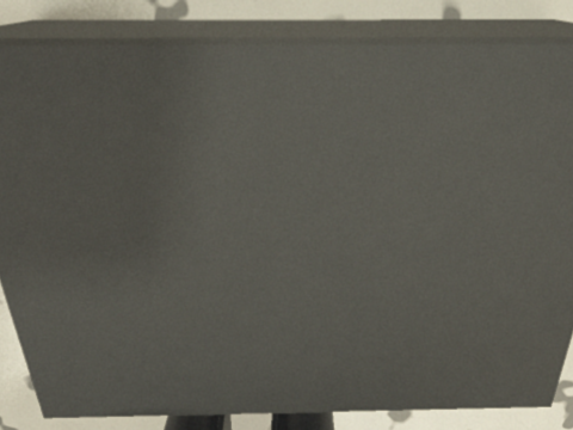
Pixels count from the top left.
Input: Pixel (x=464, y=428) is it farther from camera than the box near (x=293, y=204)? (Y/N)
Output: Y
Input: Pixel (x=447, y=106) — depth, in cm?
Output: 6.7 centimeters
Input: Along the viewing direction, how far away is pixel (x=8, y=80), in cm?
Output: 6.6 centimeters
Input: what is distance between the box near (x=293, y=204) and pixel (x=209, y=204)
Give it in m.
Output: 0.012 meters
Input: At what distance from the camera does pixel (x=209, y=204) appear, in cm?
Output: 7.4 centimeters
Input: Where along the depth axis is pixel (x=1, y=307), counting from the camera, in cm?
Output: 12.0 centimeters
